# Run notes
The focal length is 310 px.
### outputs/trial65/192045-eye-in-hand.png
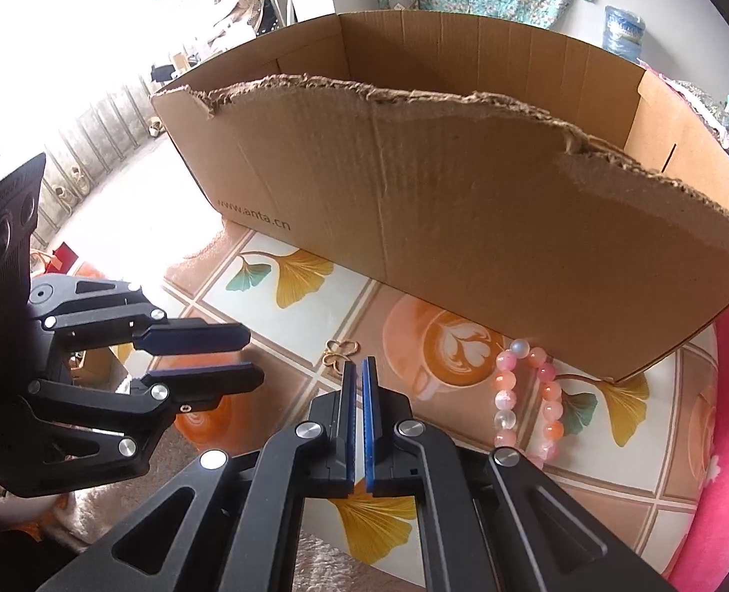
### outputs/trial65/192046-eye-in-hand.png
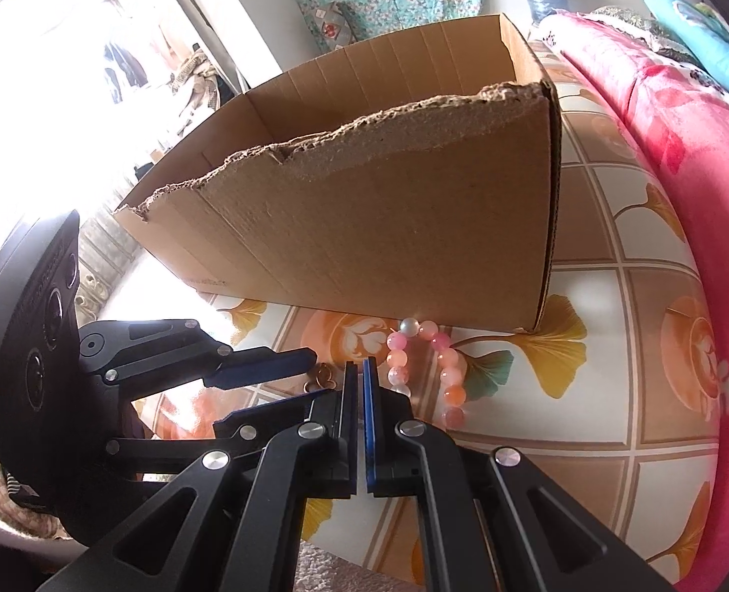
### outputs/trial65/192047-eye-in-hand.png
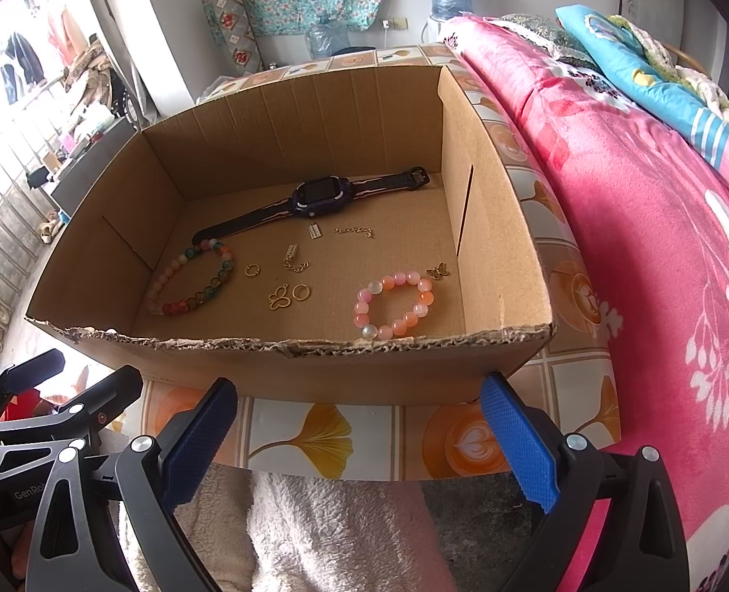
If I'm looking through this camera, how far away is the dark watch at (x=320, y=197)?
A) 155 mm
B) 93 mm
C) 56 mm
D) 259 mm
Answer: D
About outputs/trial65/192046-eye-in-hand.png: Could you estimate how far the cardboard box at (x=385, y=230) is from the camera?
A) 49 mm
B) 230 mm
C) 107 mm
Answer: C
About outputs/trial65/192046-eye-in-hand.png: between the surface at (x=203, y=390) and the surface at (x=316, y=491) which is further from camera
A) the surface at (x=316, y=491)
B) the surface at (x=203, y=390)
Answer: B
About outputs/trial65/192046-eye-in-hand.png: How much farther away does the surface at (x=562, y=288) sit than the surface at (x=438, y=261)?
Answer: 24 mm.
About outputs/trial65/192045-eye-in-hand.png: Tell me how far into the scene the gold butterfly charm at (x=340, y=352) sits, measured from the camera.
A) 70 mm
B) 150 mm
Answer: B
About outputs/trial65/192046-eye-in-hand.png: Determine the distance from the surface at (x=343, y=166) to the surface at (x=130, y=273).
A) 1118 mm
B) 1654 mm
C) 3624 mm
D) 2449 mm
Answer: D
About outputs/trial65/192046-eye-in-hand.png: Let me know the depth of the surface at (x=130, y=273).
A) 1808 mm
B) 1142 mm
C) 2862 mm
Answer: A
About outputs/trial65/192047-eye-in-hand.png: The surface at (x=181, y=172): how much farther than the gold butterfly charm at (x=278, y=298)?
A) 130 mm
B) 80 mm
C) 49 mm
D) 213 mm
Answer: C
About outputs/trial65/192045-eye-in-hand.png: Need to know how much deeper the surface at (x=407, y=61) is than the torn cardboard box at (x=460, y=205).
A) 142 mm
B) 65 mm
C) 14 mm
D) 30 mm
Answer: A
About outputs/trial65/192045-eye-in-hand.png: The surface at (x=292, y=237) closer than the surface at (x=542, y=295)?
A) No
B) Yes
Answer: A
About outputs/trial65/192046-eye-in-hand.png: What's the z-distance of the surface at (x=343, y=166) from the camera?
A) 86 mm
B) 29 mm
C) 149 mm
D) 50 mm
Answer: A
